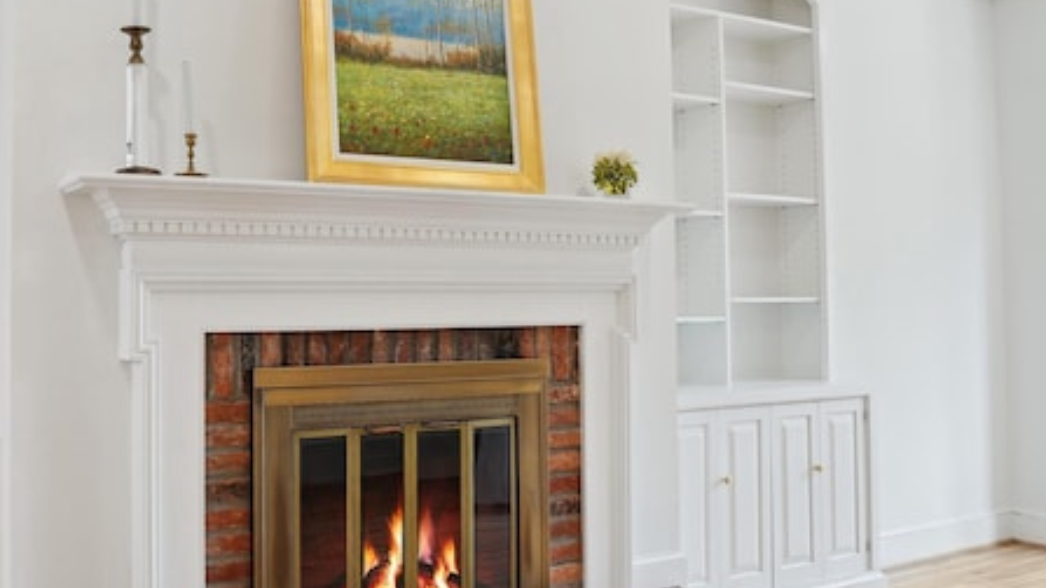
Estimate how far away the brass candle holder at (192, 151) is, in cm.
271.3
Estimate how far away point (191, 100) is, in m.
2.812
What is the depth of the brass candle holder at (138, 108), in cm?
264.5
